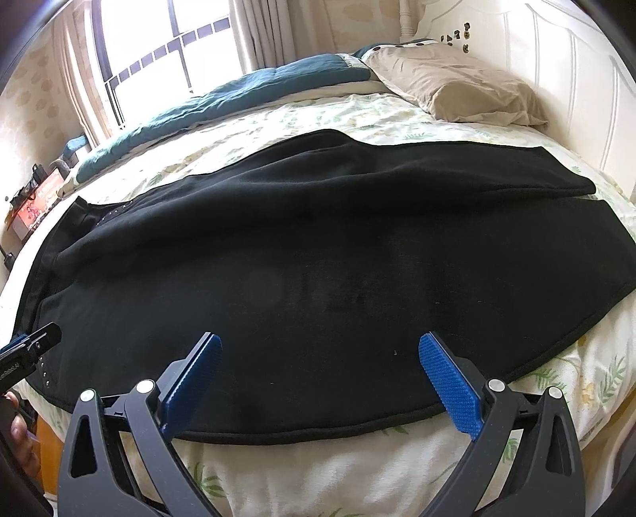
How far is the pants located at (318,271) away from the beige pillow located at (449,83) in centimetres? 50.4
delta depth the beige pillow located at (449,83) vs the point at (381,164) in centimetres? 12.3
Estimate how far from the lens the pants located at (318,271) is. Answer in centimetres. 16.4
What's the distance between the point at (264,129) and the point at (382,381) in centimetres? 51.0
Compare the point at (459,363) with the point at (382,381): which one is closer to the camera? point at (459,363)
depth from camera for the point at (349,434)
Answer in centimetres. 9.9
